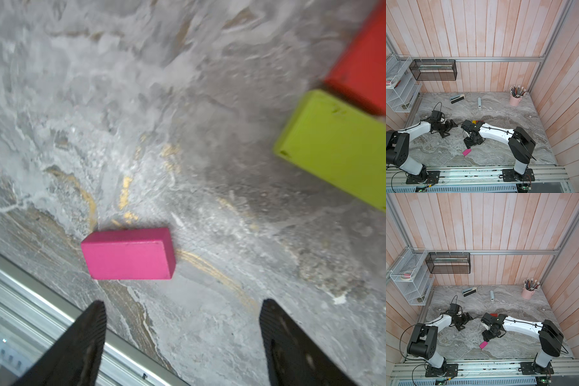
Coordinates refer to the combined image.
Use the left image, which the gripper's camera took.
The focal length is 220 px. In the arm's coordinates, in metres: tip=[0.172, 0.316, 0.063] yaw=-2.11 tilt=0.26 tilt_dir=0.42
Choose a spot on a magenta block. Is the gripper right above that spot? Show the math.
Magenta block: pixel (127, 253)
Where the gripper would land: (202, 247)
Error right in the image ≈ -0.046 m
Error up in the image ≈ -0.002 m
Image right, in the arm's axes = (cos(yaw), sin(yaw)) = (cos(-2.11), sin(-2.11)) = (-0.513, -0.858)
Image up, in the arm's axes = (-sin(yaw), cos(yaw)) = (0.858, -0.513)
Move = error right × image right + error up × image up = -0.046 × (-0.513, -0.858) + (-0.002) × (0.858, -0.513) = (0.022, 0.040) m
Target = tip + move = (0.172, 0.316) + (0.022, 0.040) = (0.194, 0.356) m
Length of the move = √(0.022² + 0.040²) = 0.046 m
Lined up (within 0.02 m)? 0.046 ≥ 0.02, so no
